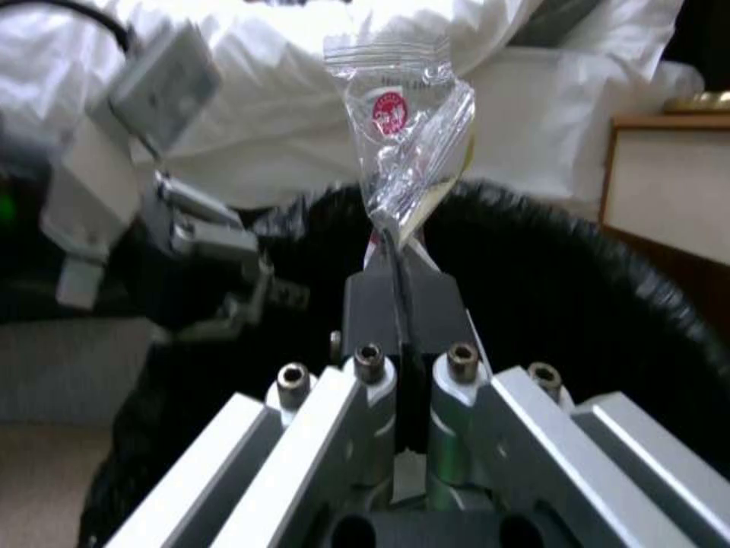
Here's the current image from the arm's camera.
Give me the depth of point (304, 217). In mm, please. 198 millimeters
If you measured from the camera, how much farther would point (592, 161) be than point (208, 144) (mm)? 192 millimeters
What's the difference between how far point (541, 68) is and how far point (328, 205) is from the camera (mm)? 449 millimeters
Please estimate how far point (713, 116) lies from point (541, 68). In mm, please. 248 millimeters
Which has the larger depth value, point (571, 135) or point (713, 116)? point (571, 135)
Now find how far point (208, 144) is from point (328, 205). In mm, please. 374 millimeters
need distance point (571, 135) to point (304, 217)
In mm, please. 644 millimeters
